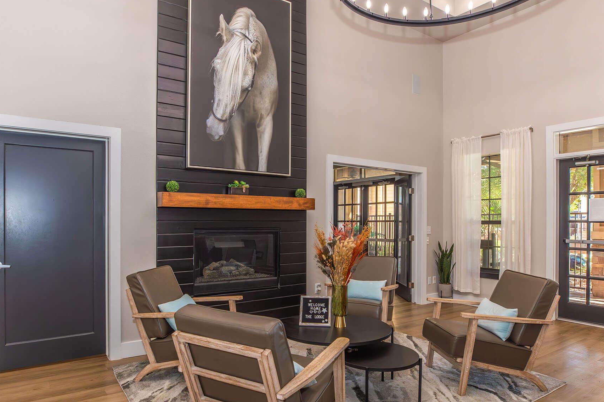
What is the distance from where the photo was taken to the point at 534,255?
592 centimetres

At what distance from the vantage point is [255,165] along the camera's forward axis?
460cm

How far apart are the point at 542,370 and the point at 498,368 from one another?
829 millimetres

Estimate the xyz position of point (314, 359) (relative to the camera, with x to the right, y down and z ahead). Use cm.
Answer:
(6, 83, 207)

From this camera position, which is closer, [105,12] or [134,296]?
[134,296]

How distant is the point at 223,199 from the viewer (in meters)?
4.16

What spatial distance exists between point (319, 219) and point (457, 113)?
328cm

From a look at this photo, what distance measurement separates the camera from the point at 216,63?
14.3ft

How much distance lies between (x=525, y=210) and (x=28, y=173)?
240 inches

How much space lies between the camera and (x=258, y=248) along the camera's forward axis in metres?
4.67

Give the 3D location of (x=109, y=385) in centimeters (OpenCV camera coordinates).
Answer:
(-155, 149, 305)

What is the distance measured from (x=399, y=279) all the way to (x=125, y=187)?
188 inches

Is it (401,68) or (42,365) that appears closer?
(42,365)

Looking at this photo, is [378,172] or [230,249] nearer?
[230,249]

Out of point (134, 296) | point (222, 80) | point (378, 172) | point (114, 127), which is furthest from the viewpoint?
point (378, 172)

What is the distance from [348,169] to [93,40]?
533 centimetres

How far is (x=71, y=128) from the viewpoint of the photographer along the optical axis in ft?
11.5

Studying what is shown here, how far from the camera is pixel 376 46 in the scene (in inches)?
241

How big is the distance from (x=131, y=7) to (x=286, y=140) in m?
2.11

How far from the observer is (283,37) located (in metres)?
4.97

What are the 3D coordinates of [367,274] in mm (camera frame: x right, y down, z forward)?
(713, 815, 4465)

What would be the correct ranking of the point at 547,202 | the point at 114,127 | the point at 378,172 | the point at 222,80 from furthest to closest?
the point at 378,172
the point at 547,202
the point at 222,80
the point at 114,127

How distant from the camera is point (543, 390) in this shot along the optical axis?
316 cm
